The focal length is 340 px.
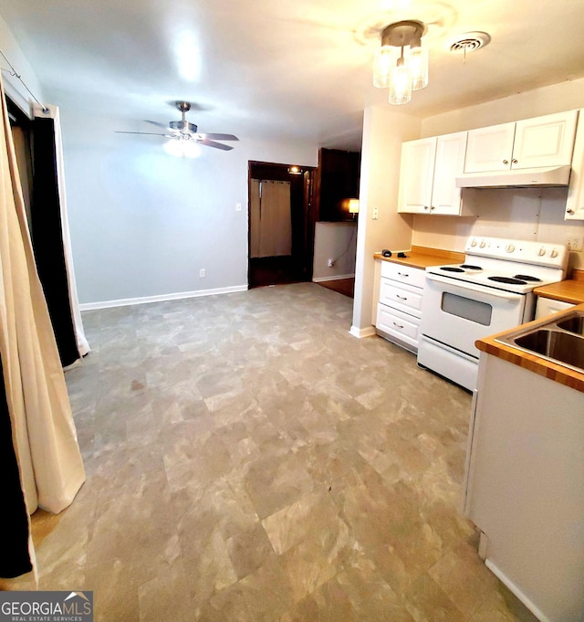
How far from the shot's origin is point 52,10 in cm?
185

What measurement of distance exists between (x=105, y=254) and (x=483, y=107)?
4522 mm

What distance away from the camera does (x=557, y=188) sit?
2.57 metres

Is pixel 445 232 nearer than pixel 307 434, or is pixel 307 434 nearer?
pixel 307 434

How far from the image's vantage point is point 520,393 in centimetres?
115

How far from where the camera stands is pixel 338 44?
208 cm

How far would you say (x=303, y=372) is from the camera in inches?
115

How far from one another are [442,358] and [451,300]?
0.49 meters

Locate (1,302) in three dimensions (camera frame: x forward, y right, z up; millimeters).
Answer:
(1165, -1009, 29)

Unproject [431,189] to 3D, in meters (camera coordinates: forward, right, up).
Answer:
(3.18, 1.32, 1.15)

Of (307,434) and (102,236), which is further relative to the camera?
(102,236)

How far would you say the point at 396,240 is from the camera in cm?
372

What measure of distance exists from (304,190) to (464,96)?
10.8 ft

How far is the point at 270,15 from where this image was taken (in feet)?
5.93

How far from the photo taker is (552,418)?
1.07 meters

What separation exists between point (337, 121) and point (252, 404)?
3.32m

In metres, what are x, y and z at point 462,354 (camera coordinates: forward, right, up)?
(2.62, 1.33, -0.34)

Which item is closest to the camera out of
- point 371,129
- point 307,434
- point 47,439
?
point 47,439

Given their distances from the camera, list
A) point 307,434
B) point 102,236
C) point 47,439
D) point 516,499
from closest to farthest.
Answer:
point 516,499
point 47,439
point 307,434
point 102,236

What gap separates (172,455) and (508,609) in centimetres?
164

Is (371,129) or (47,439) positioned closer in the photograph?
(47,439)

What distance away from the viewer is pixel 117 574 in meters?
1.28

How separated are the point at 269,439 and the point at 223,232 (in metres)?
3.76
